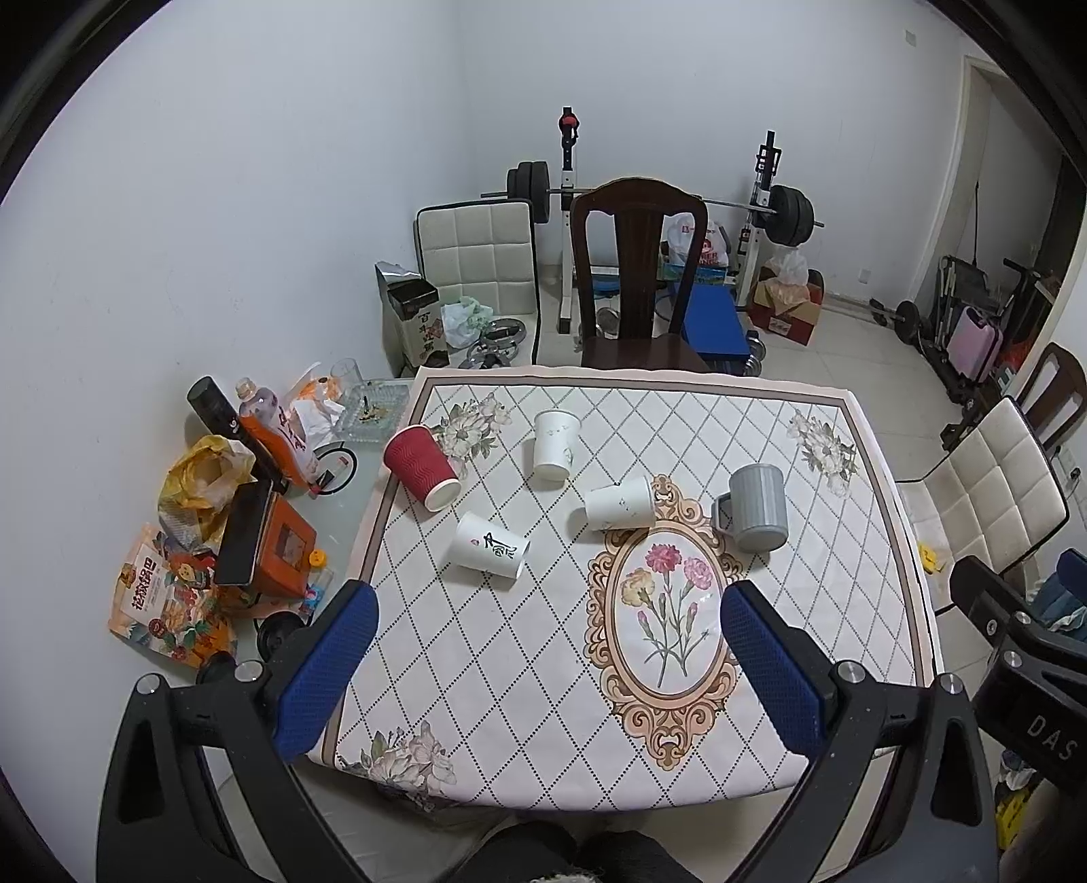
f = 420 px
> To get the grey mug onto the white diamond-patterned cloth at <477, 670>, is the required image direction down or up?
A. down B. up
A.
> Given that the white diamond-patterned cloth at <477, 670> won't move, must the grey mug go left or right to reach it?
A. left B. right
A.
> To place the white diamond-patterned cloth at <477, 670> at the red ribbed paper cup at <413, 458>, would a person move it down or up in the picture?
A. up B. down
A.
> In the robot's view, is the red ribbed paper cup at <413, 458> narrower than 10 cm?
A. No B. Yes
B.
